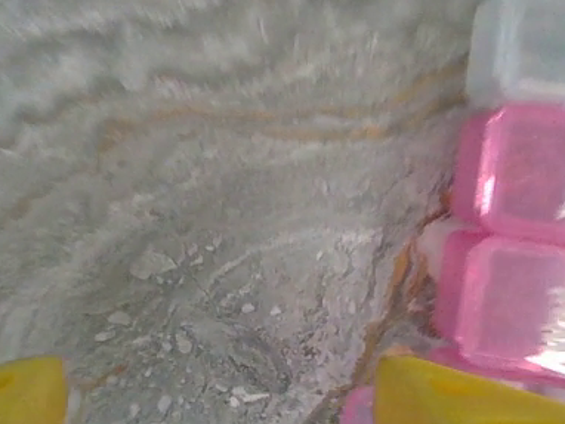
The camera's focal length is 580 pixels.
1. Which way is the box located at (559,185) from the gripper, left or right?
right
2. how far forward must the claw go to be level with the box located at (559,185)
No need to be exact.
4cm
